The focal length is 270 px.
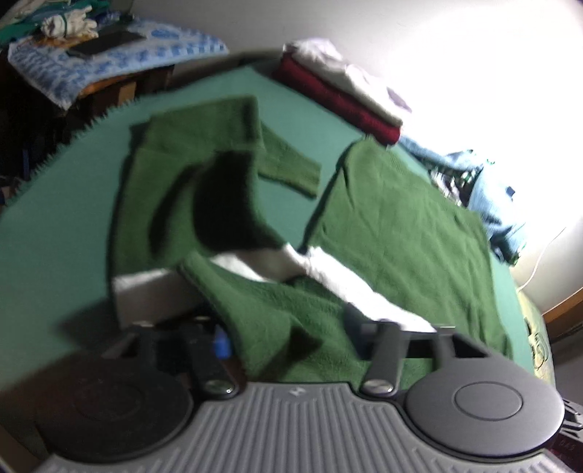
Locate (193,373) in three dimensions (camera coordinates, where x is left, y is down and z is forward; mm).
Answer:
(30, 37, 67)

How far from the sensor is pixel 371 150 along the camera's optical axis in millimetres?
425

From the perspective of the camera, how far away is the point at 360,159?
15.21 inches

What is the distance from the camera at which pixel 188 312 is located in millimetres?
142

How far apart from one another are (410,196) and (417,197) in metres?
0.020

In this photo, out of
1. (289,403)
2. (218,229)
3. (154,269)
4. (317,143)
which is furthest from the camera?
(317,143)

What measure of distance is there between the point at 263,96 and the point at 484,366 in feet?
1.426

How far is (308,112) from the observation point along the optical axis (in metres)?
0.420

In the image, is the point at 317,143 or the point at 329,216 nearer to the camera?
the point at 329,216

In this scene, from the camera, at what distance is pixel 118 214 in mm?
161

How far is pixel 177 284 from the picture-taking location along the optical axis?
0.145m

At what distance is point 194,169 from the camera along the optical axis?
0.200 meters

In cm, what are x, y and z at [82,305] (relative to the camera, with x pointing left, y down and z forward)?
(12.5, 3.6, 11.6)

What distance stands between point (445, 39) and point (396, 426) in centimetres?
75.9

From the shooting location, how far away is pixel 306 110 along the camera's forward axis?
42.3cm

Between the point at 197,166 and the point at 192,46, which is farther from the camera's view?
the point at 192,46

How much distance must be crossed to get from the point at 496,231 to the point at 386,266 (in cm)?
38.9

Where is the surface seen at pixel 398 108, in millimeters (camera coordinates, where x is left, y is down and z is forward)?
(-210, -289, 506)

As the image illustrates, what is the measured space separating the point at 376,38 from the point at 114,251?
2.273 ft

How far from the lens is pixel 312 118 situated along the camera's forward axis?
0.414 metres

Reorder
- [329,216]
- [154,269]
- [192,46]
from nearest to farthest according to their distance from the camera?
[154,269] < [329,216] < [192,46]

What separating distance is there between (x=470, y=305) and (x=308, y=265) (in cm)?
26.0

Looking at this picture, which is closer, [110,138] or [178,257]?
[178,257]
